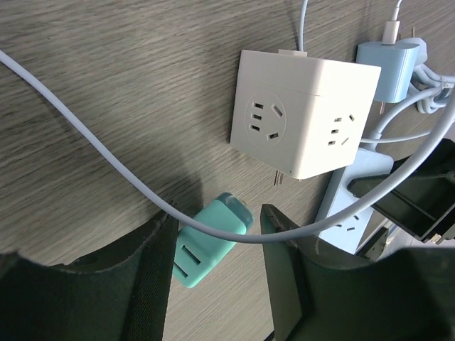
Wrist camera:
If this photo were flipped horizontally, which side would the adapter located at [302, 106] be on, right or left? -> left
Turning the image 90 degrees counterclockwise, in which half would the adapter located at [302, 106] land, top or bottom? -> top
After a quarter turn clockwise of the image, which of the teal plug located at [200, 251] or the adapter located at [302, 106] lies closer to the left edge? -> the teal plug
